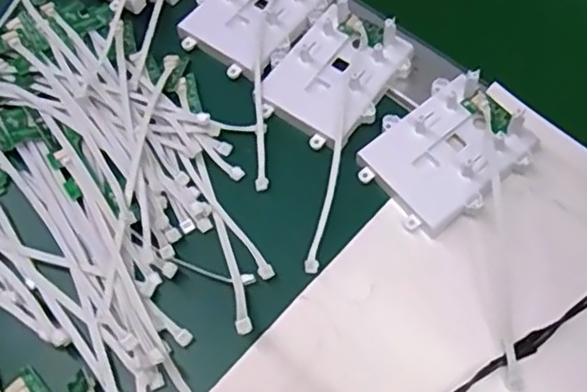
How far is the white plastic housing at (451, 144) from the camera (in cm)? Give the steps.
Edges: (405, 221), (523, 116)
True span ≈ 8.5 cm
Span in the image = √((523 - 405)² + (221 - 116)²) = 158 px
Focal length ≈ 640 px
Depth = focal length × true span / span in the image = 640 × 8.5 / 158 = 34.4 cm
